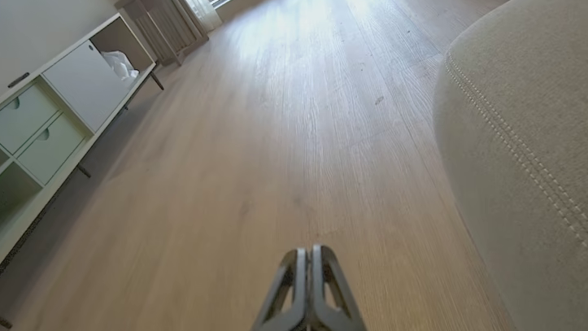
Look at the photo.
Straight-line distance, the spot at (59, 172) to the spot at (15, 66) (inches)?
The distance from the spot at (59, 172) to the spot at (15, 66) is 29.6 inches.
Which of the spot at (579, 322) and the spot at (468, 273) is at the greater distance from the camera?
Between the spot at (468, 273) and the spot at (579, 322), the one that lies farther from the camera is the spot at (468, 273).
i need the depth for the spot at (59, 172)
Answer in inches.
Measured from the camera, the spot at (59, 172) is 62.7 inches away.
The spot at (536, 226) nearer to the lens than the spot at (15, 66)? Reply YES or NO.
YES
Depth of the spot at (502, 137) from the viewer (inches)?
The spot at (502, 137) has a depth from the camera of 12.1 inches.
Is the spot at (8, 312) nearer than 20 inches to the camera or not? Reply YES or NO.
NO
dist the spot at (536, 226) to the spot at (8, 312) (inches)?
The straight-line distance between the spot at (536, 226) and the spot at (8, 312) is 62.3 inches.
